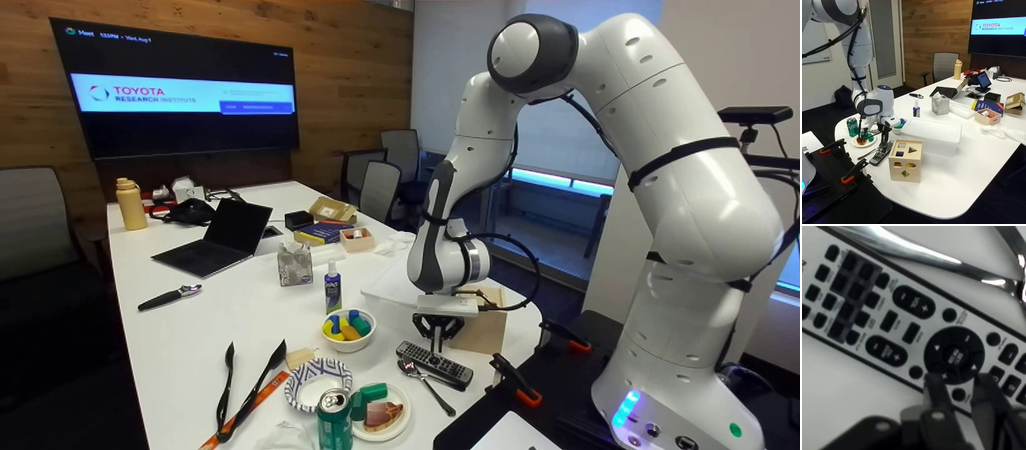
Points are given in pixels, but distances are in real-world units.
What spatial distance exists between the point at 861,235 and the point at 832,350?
0.207ft

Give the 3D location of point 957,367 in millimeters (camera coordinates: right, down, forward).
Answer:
(22, 15, 199)

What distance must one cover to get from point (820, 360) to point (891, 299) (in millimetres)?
56

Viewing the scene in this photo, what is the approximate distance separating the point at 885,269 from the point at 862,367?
0.192ft

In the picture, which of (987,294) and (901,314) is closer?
(901,314)

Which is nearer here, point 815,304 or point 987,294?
point 815,304

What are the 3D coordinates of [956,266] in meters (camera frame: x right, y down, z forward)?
(0.021, -0.037, 0.205)

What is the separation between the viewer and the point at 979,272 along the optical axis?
0.678 feet

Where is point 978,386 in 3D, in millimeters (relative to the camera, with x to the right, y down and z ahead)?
(26, 20, 159)

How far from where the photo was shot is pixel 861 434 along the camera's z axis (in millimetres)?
113

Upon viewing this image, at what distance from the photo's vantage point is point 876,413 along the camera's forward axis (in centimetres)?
22.3

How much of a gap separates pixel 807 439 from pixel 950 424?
128 mm

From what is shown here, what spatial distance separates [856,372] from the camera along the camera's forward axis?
0.217 m

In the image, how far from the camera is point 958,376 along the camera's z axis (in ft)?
0.656

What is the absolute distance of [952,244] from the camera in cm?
20.8

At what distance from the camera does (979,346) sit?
19.8 cm

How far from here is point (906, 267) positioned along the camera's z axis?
8.15 inches

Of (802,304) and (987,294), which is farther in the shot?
(987,294)

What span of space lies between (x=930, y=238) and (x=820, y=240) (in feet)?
0.187

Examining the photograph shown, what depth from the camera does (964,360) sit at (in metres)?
0.198

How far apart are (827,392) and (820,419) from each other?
0.017m
